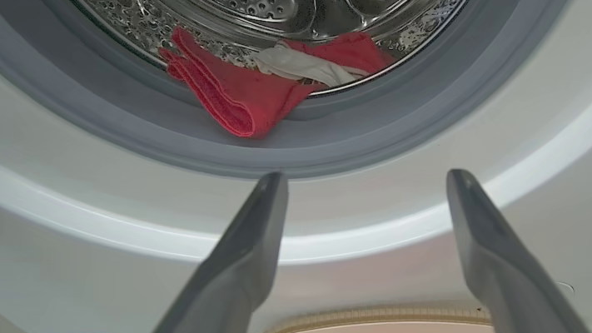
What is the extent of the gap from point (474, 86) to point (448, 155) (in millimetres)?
57

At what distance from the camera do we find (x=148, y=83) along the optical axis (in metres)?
0.266

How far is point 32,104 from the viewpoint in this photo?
10.74 inches

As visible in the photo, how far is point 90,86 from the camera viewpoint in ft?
0.871

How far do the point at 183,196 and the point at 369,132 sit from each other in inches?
5.78

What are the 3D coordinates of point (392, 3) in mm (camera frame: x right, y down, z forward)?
(133, -225, 531)

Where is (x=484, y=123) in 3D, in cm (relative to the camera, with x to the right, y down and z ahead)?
(13.0, -2.9, 26.2)

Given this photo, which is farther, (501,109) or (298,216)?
(298,216)

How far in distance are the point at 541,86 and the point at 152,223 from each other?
29.8 centimetres

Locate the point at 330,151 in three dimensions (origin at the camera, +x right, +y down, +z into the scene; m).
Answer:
(0.026, -0.011, 0.295)

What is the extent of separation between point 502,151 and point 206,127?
0.207m

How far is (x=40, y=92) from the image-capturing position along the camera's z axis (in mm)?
264

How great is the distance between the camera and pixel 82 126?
28.2 centimetres

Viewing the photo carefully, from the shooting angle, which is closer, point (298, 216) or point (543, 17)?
point (543, 17)

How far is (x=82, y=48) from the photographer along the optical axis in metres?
0.258

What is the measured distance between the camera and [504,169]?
0.896 ft

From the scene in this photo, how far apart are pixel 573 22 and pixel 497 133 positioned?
0.281ft

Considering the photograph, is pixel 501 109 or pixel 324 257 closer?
pixel 501 109

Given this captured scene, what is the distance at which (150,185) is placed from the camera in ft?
1.034

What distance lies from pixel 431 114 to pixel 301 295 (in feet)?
0.696

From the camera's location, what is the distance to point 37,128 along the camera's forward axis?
0.284m
